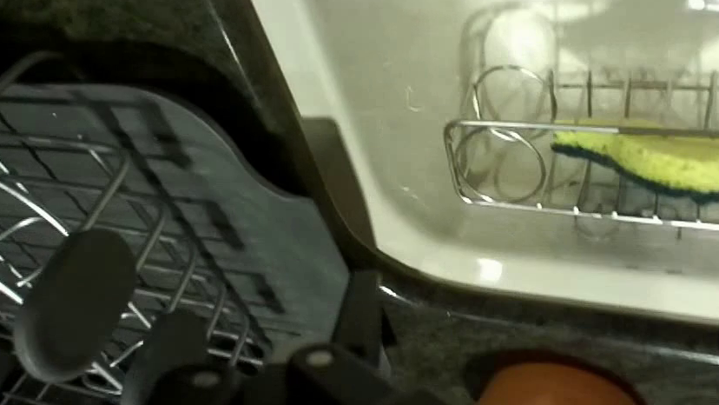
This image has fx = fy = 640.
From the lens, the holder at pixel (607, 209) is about 379 millimetres away.
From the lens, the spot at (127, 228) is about 388 millimetres away.
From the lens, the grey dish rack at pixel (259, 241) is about 349 millimetres away.
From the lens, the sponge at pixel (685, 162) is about 276 millimetres away.
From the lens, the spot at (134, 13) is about 294 millimetres away.
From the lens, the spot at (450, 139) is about 412 millimetres away.
